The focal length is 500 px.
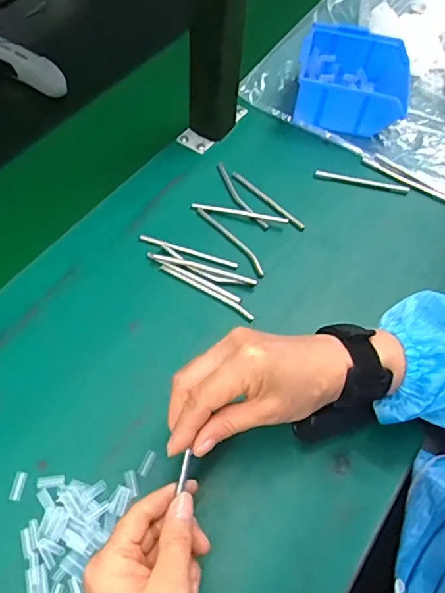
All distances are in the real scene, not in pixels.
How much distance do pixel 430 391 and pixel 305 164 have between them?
1.074 ft

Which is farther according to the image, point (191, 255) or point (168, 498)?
point (191, 255)

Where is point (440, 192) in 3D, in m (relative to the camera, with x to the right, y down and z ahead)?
(0.253, -0.121, 0.583)

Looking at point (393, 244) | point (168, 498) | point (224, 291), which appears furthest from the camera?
point (393, 244)

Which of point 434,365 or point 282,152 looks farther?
point 282,152

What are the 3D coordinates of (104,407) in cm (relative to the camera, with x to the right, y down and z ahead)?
(-10.2, 9.6, 42.9)

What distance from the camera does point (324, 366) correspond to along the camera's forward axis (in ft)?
1.113

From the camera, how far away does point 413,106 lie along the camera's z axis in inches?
26.43

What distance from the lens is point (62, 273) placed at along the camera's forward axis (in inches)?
19.38

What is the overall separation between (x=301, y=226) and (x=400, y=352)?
21.8 cm

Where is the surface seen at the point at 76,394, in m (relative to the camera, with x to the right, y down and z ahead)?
(-0.129, 0.086, 0.434)

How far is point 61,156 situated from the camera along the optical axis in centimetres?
56.1

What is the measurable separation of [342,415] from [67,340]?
25.2 cm

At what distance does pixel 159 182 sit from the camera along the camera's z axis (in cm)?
55.9

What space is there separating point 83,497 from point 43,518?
0.104 feet

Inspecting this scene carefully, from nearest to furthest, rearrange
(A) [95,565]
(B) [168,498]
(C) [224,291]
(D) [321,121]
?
(A) [95,565] → (B) [168,498] → (C) [224,291] → (D) [321,121]

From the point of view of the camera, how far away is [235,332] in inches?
13.35

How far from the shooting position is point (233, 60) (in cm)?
52.5

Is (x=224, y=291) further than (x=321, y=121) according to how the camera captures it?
No

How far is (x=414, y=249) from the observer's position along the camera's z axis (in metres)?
0.547

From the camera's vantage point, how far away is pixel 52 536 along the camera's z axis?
0.364 meters

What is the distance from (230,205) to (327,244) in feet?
0.370

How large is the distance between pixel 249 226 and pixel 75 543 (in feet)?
1.100
